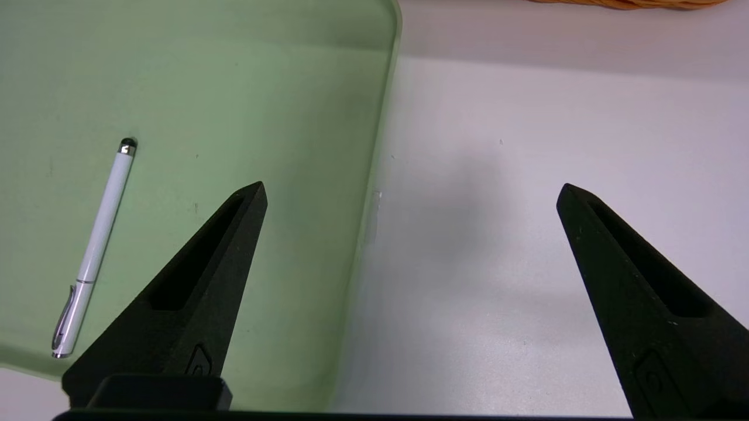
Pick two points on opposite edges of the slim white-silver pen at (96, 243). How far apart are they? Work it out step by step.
Actual size ≈ 14.0 cm
Endpoints: (58, 358), (131, 138)
Apparent size = √((131 - 58)² + (358 - 138)²) = 232 px
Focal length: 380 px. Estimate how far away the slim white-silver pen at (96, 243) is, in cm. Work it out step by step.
Depth = focal length · actual size / apparent size = 380 · 14.0 / 232 = 22.9 cm
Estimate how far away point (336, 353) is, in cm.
21.4
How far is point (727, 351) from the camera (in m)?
0.065
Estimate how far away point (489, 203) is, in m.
0.214
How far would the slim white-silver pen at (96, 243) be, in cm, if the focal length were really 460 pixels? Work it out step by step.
Depth = focal length · actual size / apparent size = 460 · 14.0 / 232 = 27.8 cm
